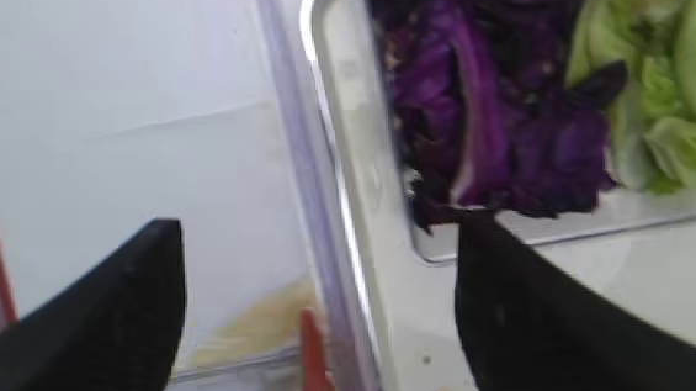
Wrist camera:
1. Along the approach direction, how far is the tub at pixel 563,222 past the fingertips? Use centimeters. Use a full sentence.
Projected onto the approach axis, the distance from the fingertips to the tub at pixel 563,222 comes to 16.3 centimeters.
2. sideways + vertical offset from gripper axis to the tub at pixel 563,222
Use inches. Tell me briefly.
Move 4.9 inches right and 3.5 inches down.
